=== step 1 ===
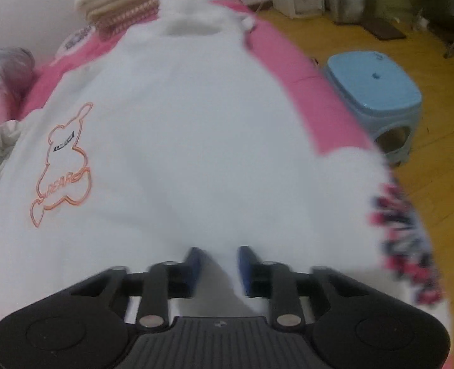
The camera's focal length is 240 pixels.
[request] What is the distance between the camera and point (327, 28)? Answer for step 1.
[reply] 105.2 centimeters
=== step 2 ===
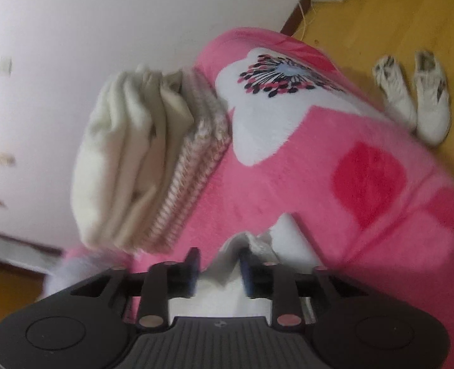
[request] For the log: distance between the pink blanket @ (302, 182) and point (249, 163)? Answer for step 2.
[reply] 6.6 centimeters
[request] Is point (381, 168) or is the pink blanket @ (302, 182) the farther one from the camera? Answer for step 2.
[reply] the pink blanket @ (302, 182)
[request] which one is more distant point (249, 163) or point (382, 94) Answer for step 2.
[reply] point (382, 94)
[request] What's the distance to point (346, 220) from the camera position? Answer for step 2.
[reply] 11.1 centimeters
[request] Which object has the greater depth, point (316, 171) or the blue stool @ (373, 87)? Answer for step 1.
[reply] the blue stool @ (373, 87)
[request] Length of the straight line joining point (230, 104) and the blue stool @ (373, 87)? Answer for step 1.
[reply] 47.9 centimeters
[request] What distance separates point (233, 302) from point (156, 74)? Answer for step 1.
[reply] 28.2 centimeters
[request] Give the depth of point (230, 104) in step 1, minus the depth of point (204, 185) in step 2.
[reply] -5.3 centimeters
